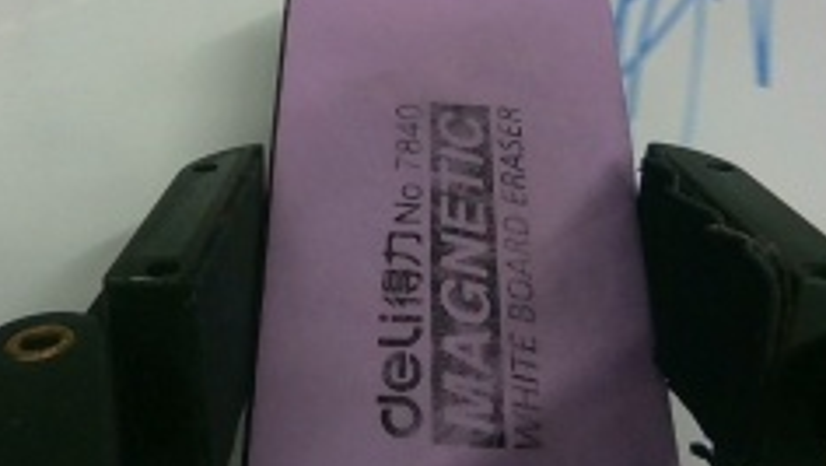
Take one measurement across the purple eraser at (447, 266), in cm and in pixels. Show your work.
True size ≈ 4.3 cm
Opposite edges: (267, 266), (642, 266)
Apparent size = 642 - 267 = 375 px
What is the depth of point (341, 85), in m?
0.097
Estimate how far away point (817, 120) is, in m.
0.149
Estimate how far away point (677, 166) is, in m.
0.089
